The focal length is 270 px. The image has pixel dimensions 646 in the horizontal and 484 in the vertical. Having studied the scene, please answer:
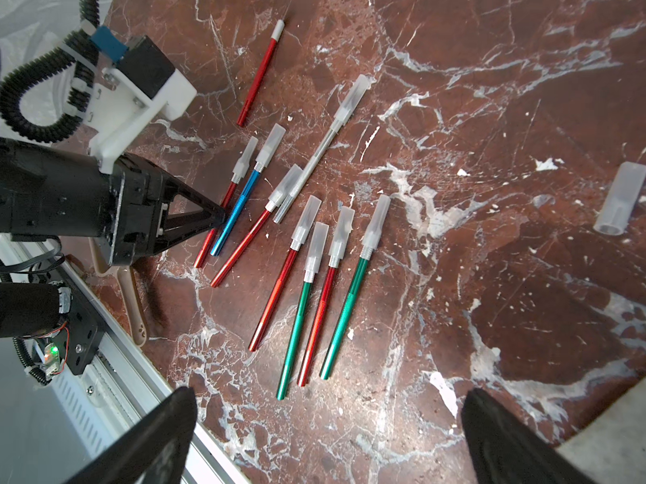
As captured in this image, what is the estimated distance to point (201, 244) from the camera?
301 mm

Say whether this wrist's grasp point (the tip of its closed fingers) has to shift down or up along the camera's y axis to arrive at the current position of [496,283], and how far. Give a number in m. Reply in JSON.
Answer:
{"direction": "up", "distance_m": 0.025}

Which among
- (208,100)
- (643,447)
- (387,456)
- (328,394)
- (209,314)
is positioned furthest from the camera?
(208,100)

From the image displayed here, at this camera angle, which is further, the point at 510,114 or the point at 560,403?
the point at 510,114

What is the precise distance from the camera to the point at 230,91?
32.2 cm

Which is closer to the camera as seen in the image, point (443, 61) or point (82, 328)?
point (443, 61)

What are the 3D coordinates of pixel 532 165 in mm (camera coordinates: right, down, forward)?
(143, -49, 184)

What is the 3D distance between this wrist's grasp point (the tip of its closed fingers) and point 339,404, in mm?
134

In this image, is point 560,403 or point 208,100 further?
point 208,100

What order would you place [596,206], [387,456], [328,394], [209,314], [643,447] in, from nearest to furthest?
[643,447] < [596,206] < [387,456] < [328,394] < [209,314]

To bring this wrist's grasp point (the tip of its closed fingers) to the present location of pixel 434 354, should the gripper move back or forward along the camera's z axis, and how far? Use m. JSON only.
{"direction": "forward", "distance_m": 0.095}

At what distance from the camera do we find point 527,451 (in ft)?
0.214

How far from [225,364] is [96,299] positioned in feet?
0.770

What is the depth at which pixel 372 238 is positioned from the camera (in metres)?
0.211

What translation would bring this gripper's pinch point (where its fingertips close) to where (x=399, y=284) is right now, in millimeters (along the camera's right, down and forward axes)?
(57, -20, 113)

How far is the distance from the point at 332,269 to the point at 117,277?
0.262m

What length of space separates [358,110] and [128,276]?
0.298 m

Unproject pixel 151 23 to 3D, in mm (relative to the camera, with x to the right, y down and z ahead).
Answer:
(-263, -312, 422)

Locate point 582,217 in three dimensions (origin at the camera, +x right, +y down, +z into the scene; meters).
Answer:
(0.163, -0.014, 0.168)

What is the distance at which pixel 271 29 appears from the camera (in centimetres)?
31.0

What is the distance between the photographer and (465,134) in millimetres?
205

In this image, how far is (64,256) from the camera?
1.331ft

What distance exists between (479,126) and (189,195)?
0.241 m

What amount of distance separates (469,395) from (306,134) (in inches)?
9.37

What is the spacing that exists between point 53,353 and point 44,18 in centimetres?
52.8

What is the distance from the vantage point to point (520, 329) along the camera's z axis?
0.172m

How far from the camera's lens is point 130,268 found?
1.034 ft
